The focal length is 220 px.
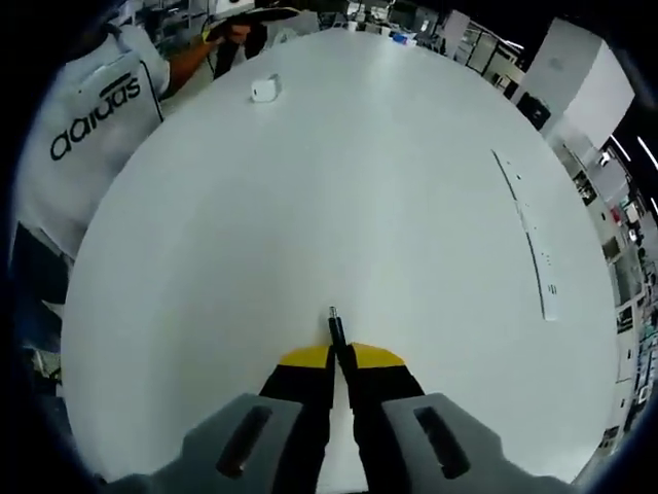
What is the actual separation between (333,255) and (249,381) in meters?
0.11

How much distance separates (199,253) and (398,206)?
176 millimetres

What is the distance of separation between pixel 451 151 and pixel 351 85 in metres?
0.22

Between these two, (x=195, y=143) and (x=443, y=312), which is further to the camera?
(x=195, y=143)

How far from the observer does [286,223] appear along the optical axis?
0.17 m

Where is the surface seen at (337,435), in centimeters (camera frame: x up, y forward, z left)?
(-12.1, 10.4, 0.2)

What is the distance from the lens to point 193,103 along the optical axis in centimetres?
24.8

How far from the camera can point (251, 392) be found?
110 millimetres

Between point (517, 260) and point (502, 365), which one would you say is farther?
point (517, 260)

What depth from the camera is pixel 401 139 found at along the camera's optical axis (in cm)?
24.6

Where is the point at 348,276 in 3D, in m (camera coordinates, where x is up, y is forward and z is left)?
(-0.018, 0.156, -0.005)

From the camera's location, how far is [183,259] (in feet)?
0.46

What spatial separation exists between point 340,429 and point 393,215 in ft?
0.57

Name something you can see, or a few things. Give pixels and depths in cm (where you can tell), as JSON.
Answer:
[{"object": "Type-C cable", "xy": [334, 330]}, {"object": "white charger adapter", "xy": [266, 90], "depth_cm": 23.2}, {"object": "white desk", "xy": [411, 205], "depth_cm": 19.6}]

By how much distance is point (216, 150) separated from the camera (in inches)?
7.70

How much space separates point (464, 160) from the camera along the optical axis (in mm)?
255

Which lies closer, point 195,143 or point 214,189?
point 214,189

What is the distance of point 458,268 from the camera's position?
173 mm
